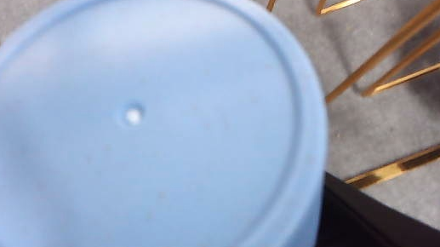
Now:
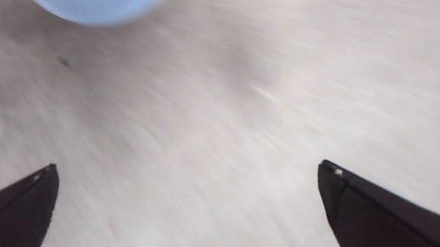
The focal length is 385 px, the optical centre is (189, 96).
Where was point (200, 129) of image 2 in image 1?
out of view
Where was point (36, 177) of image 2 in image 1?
on the gripper
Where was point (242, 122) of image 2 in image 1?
out of view
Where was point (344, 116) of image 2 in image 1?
out of view
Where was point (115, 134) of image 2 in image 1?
out of view
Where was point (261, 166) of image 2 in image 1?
out of view
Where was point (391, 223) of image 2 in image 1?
on the gripper
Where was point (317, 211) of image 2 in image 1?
out of view
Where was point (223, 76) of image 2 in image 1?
out of view
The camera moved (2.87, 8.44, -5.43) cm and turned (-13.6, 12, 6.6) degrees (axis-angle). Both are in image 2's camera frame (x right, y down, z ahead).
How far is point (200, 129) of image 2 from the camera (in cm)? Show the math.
In image 1: out of view, so can't triangulate
Depth ~ 26.0 cm
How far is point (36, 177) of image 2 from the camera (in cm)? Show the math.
In image 1: it moves with the camera, so can't triangulate
Depth ~ 11.6 cm
